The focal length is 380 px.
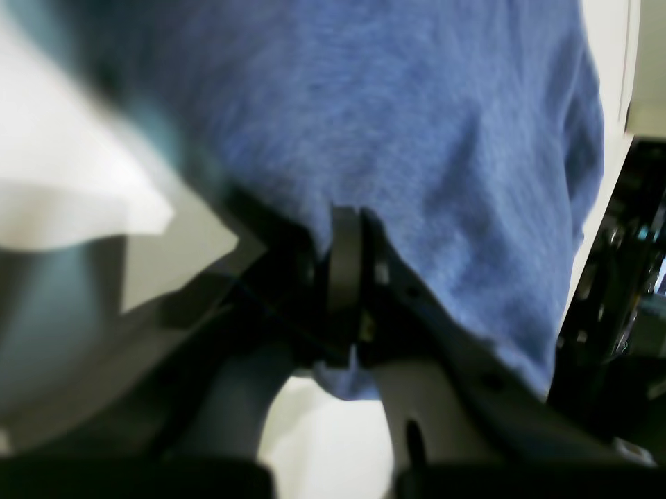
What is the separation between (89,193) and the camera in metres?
0.09

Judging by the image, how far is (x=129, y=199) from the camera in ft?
0.30

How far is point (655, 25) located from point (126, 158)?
661 millimetres

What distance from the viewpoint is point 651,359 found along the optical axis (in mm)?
743

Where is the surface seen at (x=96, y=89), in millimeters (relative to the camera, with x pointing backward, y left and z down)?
(-83, 51, -35)

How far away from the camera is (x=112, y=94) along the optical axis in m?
0.09

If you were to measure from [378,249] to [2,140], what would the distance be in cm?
8.1

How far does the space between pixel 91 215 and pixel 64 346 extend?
3.2 cm

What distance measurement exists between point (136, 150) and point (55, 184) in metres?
0.02

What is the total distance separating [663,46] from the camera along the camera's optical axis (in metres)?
0.49

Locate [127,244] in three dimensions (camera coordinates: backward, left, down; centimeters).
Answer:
(-9.5, 5.1, -0.1)

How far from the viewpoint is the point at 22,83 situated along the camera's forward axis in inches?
2.88

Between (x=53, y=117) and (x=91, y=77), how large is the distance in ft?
0.04

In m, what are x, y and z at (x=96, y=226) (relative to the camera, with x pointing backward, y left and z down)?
(-0.089, 0.055, -0.005)

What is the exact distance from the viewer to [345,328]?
0.10 metres

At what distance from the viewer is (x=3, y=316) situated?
0.08 m

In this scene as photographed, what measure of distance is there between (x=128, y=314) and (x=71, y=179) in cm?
3.6

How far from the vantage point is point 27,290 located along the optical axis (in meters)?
0.08
